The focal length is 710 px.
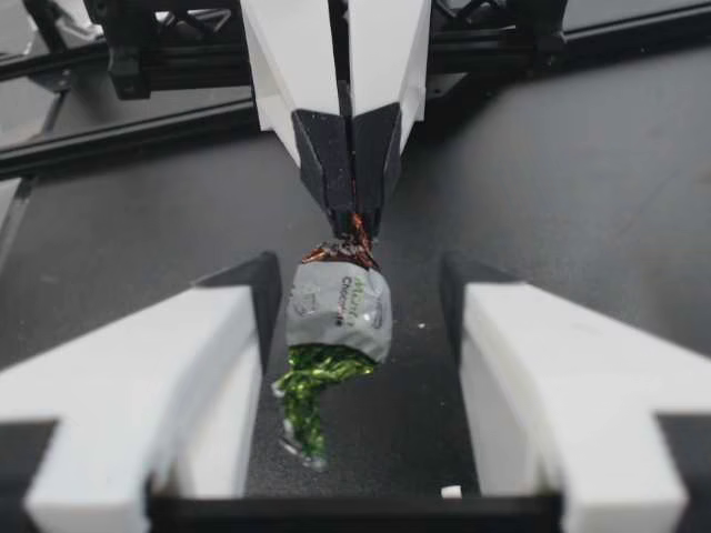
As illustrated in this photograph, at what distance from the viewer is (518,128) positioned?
526 mm

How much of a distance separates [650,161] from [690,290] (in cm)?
11.4

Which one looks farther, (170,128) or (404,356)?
(170,128)

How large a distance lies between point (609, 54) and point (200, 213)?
1.142 ft

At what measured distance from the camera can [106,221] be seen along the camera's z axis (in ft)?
1.792

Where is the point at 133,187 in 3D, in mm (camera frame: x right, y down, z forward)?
(-175, -72, 569)

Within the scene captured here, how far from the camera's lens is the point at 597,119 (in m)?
0.516

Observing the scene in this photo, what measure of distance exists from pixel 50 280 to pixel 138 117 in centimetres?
17.4

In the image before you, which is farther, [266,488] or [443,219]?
[443,219]

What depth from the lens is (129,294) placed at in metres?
0.487

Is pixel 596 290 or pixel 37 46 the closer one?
pixel 596 290

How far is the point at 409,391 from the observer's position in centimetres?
39.3

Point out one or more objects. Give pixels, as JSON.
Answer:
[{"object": "green twist", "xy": [309, 391]}]

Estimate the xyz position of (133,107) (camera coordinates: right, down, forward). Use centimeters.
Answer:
(-19.9, -15.5, 64.6)

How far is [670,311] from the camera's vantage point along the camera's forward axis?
39.5 cm

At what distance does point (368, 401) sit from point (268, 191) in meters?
0.205

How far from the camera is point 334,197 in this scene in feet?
0.587

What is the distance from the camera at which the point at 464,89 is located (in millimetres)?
571
